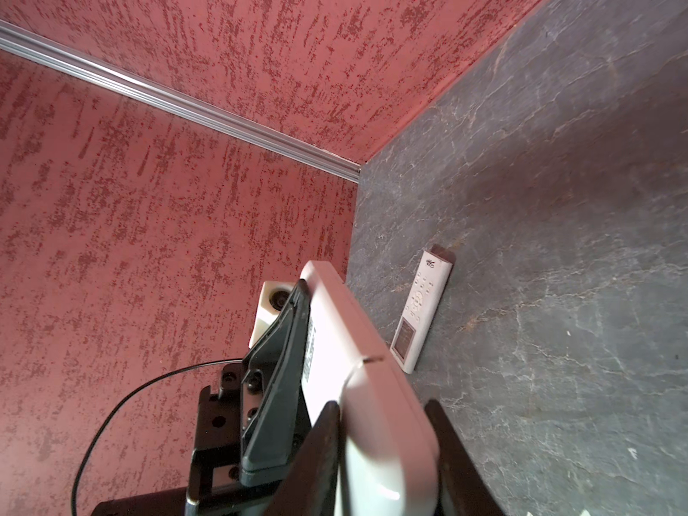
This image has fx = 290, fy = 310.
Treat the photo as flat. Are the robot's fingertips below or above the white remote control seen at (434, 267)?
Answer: below
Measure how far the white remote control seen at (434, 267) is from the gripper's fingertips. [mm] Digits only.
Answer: 307
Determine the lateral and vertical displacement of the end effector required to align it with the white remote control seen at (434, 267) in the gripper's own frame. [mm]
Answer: right 78 / down 108
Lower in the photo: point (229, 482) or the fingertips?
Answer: point (229, 482)
